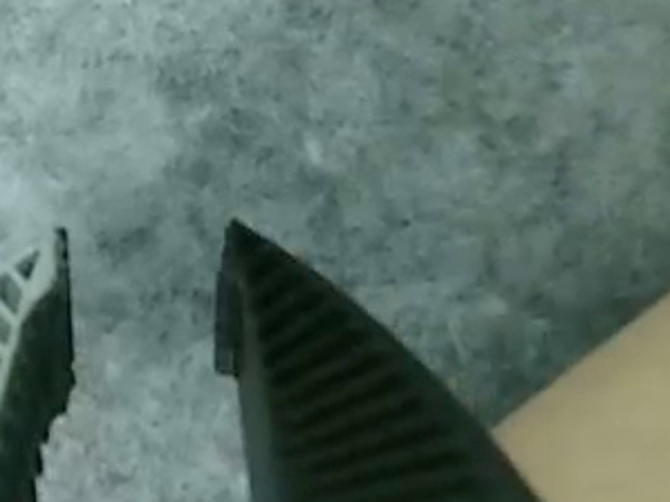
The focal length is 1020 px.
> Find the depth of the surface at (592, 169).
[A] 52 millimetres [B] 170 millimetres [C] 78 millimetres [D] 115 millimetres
B
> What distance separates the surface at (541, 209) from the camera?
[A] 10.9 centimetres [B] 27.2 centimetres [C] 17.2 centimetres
C
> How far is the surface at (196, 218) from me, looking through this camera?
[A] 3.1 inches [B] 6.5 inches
B
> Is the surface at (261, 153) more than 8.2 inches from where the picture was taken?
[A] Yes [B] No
B
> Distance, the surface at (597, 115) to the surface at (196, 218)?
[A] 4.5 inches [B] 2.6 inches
B
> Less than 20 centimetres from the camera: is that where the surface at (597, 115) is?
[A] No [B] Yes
B
